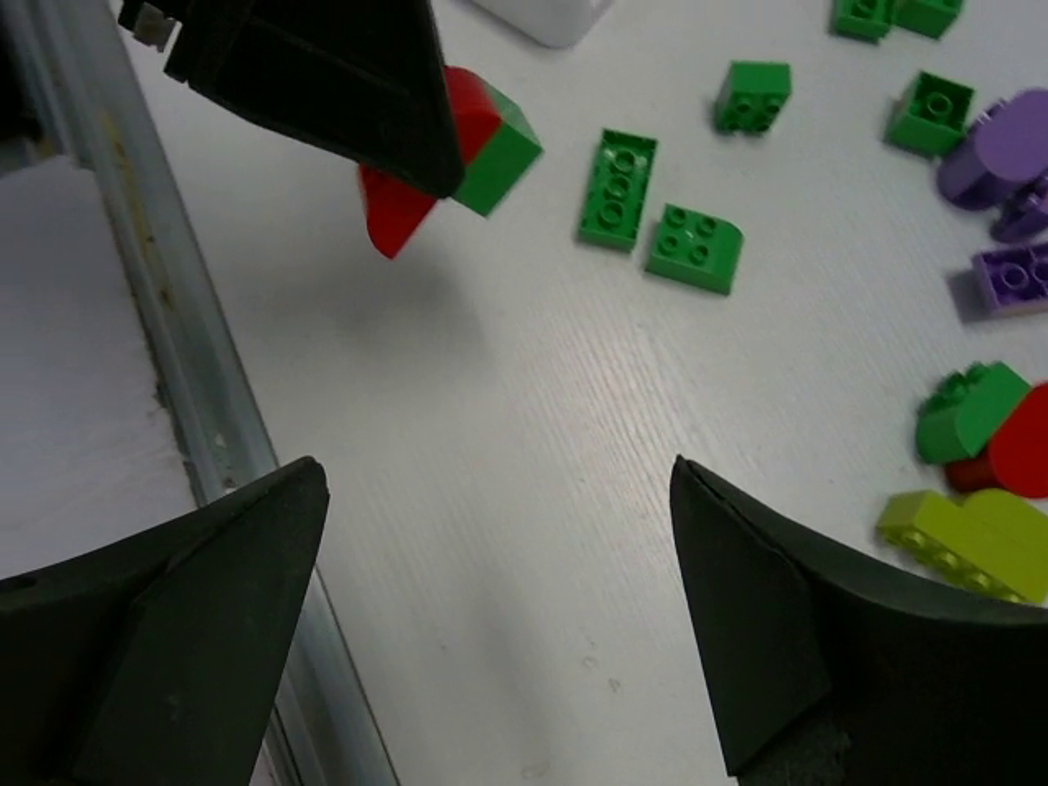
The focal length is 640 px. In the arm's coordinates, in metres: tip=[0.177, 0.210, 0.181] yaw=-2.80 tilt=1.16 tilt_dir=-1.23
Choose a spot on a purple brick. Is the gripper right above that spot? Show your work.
Purple brick: at (1012, 274)
Spot straight below the gripper: (505, 530)
Offset right in the image ≈ 0.260 m
Offset up in the image ≈ 0.131 m
Image right, in the arm's axes = (cos(yaw), sin(yaw)) = (cos(-2.80), sin(-2.80)) = (-0.942, -0.335)
Image up, in the arm's axes = (-sin(yaw), cos(yaw)) = (0.335, -0.942)
Move = offset right × image right + offset up × image up = 0.260 × (-0.942, -0.335) + 0.131 × (0.335, -0.942) = (-0.201, -0.211) m
New position = tip + move = (0.177, 0.210) + (-0.201, -0.211) = (-0.024, -0.001) m
Length of the move = √((-0.201)² + (-0.211)²) = 0.291 m
Lined up (within 0.02 m)? 0.291 ≥ 0.02, so no
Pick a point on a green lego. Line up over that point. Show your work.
Green lego: at (696, 246)
Spot straight below the gripper: (505, 530)
Offset right in the image ≈ 0.095 m
Offset up in the image ≈ 0.140 m
Image right, in the arm's axes = (cos(yaw), sin(yaw)) = (cos(-2.80), sin(-2.80)) = (-0.942, -0.335)
Image up, in the arm's axes = (-sin(yaw), cos(yaw)) = (0.335, -0.942)
Move = offset right × image right + offset up × image up = 0.095 × (-0.942, -0.335) + 0.140 × (0.335, -0.942) = (-0.043, -0.164) m
New position = tip + move = (0.177, 0.210) + (-0.043, -0.164) = (0.134, 0.046) m
Length of the move = √((-0.043)² + (-0.164)²) = 0.170 m
Lined up already (within 0.02 m)? 0.170 ≥ 0.02, so no
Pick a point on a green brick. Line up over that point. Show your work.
Green brick: at (755, 90)
Spot straight below the gripper: (505, 530)
Offset right in the image ≈ 0.128 m
Offset up in the image ≈ 0.225 m
Image right, in the arm's axes = (cos(yaw), sin(yaw)) = (cos(-2.80), sin(-2.80)) = (-0.942, -0.335)
Image up, in the arm's axes = (-sin(yaw), cos(yaw)) = (0.335, -0.942)
Move = offset right × image right + offset up × image up = 0.128 × (-0.942, -0.335) + 0.225 × (0.335, -0.942) = (-0.045, -0.255) m
New position = tip + move = (0.177, 0.210) + (-0.045, -0.255) = (0.132, -0.045) m
Length of the move = √((-0.045)² + (-0.255)²) = 0.259 m
Lined up already (within 0.02 m)? 0.259 ≥ 0.02, so no
